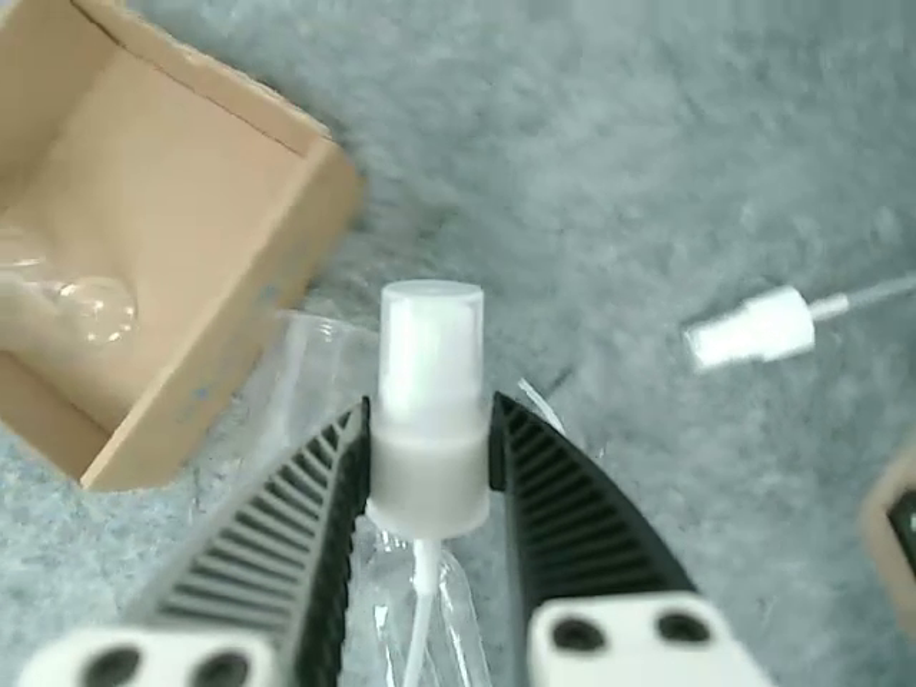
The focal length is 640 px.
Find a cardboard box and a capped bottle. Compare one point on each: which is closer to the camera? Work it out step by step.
Cardboard box: pixel (215, 299), depth ≈ 26.4 cm
Capped bottle: pixel (425, 480), depth ≈ 12.2 cm
Comparison: 12.2 < 26.4
Answer: capped bottle
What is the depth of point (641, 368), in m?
0.277
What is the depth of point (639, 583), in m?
0.085
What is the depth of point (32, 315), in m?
0.349
